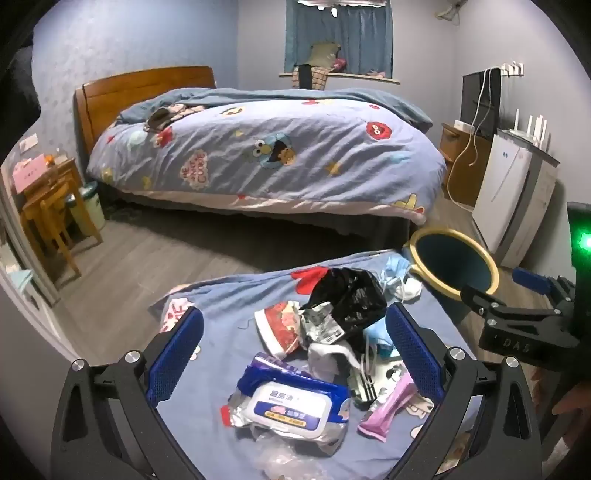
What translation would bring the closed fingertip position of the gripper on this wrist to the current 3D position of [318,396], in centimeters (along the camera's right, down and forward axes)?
(2.9, 15.3, 10.3)

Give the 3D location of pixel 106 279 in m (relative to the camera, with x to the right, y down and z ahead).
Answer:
(-0.830, 0.155, 0.731)

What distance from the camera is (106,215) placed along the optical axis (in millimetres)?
1166

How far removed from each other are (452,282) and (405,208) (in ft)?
1.057

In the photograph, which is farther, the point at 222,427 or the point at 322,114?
the point at 322,114

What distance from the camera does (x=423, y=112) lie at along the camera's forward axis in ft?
2.077

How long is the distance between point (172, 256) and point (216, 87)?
2626mm

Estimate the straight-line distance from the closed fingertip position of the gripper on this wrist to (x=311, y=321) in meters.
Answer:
0.193

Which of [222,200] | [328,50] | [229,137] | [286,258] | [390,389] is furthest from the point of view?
[328,50]

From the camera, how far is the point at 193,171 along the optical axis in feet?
2.569

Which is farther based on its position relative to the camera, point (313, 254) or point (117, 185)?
point (117, 185)

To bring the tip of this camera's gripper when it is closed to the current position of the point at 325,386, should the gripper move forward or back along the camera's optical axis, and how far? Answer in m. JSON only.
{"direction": "forward", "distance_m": 0.115}

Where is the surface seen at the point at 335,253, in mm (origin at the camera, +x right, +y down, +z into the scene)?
(155, 36, 868)

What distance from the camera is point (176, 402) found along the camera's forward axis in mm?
238

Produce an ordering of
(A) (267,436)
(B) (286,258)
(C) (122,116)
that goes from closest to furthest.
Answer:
(A) (267,436) → (B) (286,258) → (C) (122,116)

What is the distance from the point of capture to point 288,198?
2.186 ft

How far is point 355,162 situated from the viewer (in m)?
0.560

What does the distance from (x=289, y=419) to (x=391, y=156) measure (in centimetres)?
56.9

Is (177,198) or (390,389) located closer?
(390,389)

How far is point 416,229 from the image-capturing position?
650mm

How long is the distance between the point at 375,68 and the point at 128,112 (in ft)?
10.354

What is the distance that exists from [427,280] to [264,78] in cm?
343.6

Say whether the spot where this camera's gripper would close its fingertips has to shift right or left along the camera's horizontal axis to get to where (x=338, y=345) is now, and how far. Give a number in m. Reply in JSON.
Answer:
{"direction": "right", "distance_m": 0.056}

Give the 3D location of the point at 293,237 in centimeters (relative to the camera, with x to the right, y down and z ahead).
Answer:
(-0.9, -2.8, 95.1)

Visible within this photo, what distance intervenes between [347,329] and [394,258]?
221 millimetres

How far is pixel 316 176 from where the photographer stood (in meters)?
0.624

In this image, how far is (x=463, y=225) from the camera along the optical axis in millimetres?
1056
